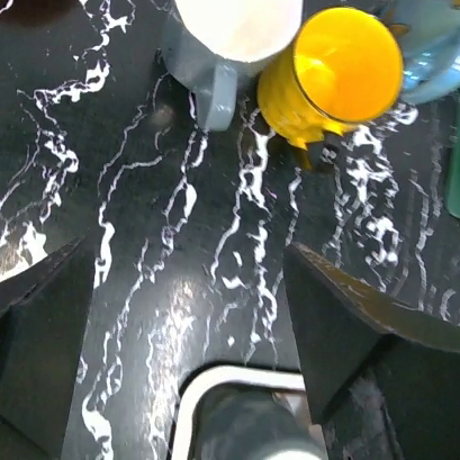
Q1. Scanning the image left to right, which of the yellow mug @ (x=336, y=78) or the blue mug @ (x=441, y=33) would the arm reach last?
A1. The blue mug

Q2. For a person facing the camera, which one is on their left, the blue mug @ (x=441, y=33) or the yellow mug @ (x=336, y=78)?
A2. The blue mug

